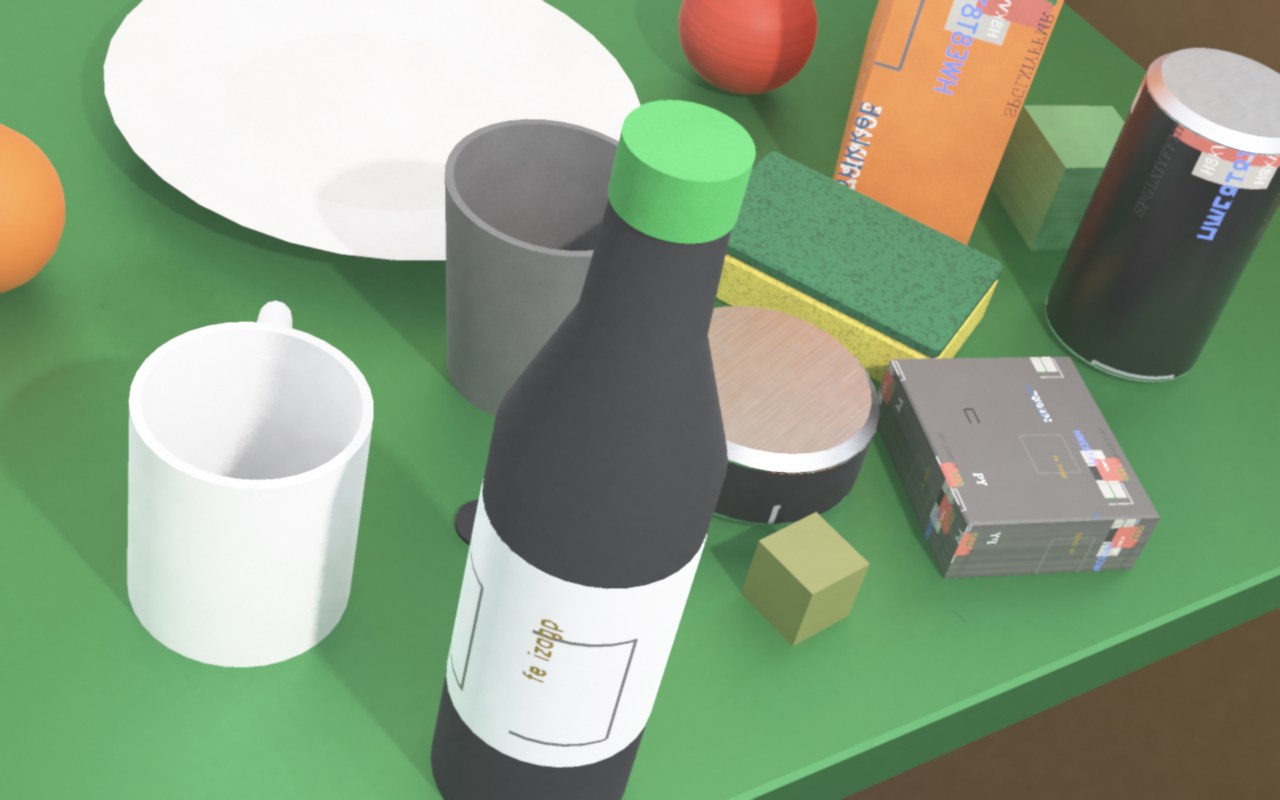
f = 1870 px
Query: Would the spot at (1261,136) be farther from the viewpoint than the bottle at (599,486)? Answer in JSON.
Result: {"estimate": true}
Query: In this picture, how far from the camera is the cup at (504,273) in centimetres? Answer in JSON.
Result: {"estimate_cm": 61.6}
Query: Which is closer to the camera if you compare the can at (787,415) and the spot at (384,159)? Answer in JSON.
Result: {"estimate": "can at (787,415)"}
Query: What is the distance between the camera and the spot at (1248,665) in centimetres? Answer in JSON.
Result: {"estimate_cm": 119.6}
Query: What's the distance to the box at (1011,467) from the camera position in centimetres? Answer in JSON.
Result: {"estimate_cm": 66.0}
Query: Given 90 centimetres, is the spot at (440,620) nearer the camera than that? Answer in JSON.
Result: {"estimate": true}
